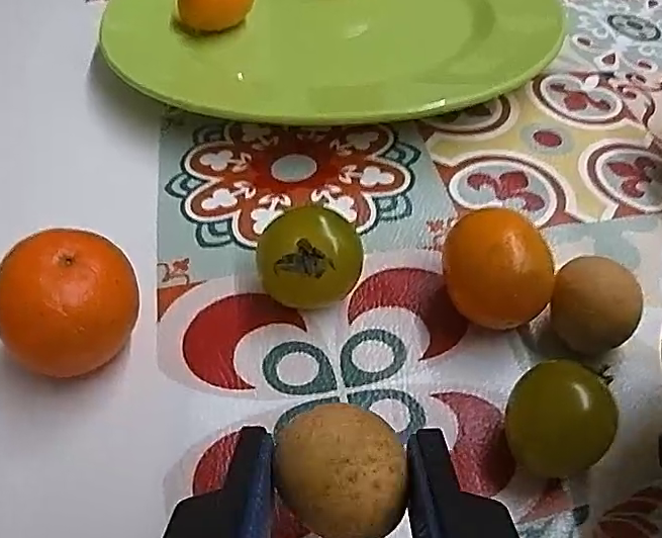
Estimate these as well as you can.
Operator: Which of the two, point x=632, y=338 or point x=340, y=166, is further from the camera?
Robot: point x=340, y=166
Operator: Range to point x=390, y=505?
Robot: 107 millimeters
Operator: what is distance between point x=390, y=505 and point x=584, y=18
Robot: 292 millimeters
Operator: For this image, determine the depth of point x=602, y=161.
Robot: 221 millimeters
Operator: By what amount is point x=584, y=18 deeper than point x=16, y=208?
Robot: 86 millimeters
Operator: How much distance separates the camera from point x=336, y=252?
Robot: 165 millimeters
